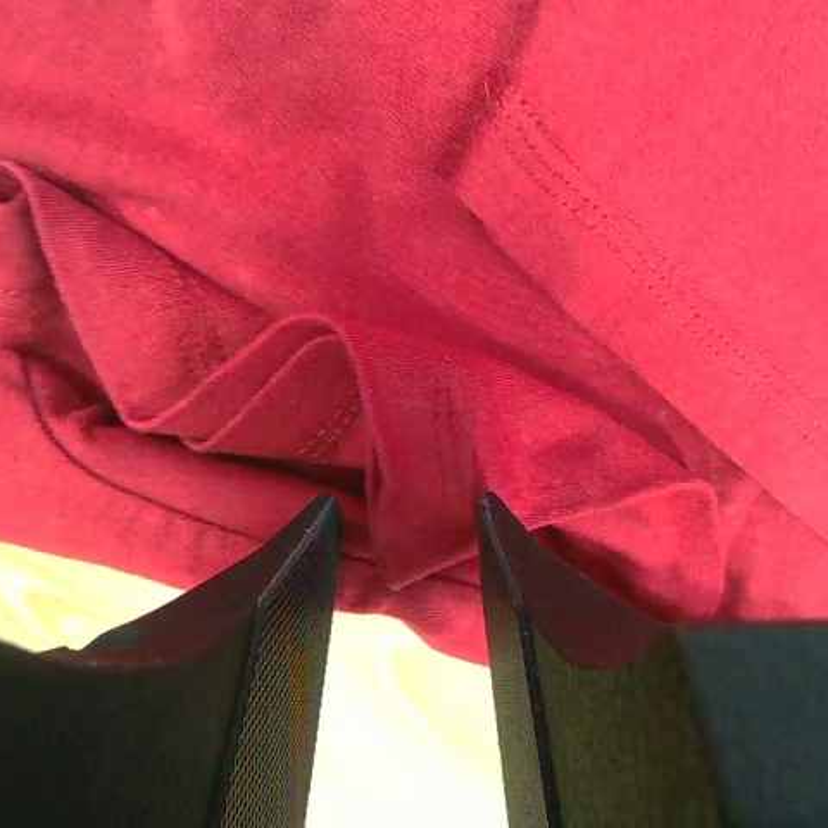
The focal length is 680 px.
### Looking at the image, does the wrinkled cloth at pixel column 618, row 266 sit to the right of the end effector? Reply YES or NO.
YES

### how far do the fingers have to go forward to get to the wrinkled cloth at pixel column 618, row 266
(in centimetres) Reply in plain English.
The gripper's remaining advance to be level with the wrinkled cloth at pixel column 618, row 266 is 4.5 cm.

